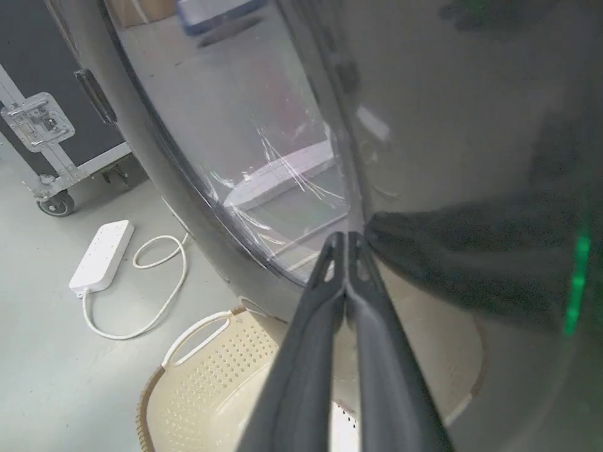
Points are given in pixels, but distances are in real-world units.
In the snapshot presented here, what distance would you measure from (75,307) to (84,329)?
0.293ft

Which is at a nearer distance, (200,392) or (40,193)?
(200,392)

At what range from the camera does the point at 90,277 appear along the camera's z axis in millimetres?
830

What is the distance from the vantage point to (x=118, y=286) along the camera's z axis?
0.83 metres

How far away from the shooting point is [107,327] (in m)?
0.74

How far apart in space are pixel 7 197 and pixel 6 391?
1003mm

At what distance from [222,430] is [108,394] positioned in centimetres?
25.9

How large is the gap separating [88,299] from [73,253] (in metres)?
0.24

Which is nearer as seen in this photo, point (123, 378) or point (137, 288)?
point (123, 378)

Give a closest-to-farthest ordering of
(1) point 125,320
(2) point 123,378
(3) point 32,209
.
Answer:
(2) point 123,378 → (1) point 125,320 → (3) point 32,209

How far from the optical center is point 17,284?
0.92 meters

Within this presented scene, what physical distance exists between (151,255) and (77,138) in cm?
41.7

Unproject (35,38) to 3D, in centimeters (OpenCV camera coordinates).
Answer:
(-66.3, -46.8, 79.9)

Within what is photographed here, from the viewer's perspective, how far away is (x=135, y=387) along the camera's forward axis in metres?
0.61

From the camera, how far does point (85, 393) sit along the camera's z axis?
628 millimetres

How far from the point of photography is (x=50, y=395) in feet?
2.11

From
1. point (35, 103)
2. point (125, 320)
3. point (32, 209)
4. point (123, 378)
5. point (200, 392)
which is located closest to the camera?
point (200, 392)

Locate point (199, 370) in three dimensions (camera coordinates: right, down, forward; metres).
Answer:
(-0.159, 0.226, 0.501)

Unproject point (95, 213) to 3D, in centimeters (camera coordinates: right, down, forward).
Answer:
(-69.2, -4.4, 110.5)

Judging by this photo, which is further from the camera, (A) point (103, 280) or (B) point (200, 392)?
(A) point (103, 280)

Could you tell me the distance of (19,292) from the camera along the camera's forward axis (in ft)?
2.92

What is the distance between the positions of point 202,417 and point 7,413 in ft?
1.43

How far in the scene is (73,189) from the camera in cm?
126.8
